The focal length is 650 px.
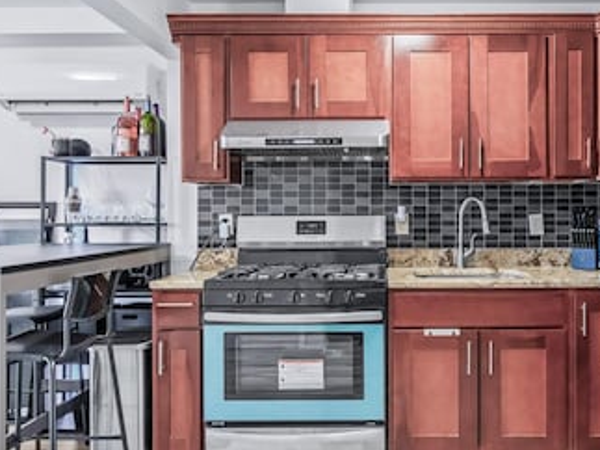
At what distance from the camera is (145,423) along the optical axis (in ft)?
10.4

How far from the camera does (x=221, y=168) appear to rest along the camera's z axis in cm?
343

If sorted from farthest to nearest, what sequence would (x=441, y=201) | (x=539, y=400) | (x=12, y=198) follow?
(x=12, y=198) → (x=441, y=201) → (x=539, y=400)

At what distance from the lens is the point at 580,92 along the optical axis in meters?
3.18

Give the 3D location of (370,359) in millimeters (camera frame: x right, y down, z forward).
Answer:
(331, 619, 2981)

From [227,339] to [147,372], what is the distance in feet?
1.46

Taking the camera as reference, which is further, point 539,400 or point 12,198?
point 12,198

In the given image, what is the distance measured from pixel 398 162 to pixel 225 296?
3.58 ft

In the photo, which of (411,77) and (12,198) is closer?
(411,77)

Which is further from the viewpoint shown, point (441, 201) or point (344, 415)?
point (441, 201)

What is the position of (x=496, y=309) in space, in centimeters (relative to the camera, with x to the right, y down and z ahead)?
(92, 39, 294)

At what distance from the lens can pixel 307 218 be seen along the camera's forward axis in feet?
12.0

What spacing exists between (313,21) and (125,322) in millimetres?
1873

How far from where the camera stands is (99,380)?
3.14 m

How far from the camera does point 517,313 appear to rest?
2.93 meters

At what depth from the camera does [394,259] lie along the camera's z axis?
3.61 meters

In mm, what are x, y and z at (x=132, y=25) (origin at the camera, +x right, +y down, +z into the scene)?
(-785, -955, 3207)

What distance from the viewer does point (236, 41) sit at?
11.2ft

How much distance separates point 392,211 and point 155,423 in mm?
1633

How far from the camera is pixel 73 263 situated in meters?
2.49

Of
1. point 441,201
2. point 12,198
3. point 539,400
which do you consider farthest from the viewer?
point 12,198

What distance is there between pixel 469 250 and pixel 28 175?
276 cm

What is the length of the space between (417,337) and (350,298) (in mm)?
364
